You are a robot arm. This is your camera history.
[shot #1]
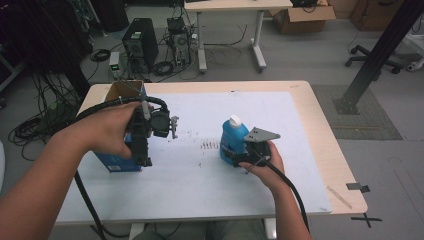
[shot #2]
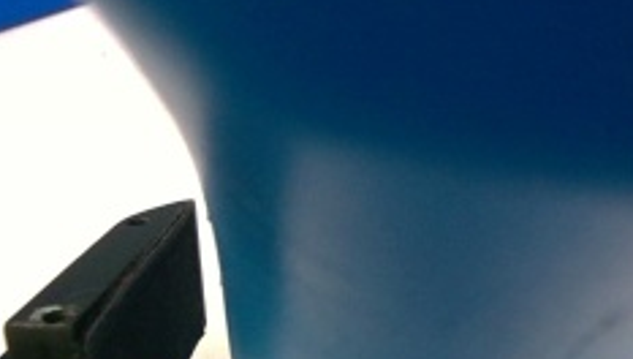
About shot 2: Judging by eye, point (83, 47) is 304mm from the camera.
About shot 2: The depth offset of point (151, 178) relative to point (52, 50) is -76mm.
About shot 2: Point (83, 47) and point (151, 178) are 114mm apart.
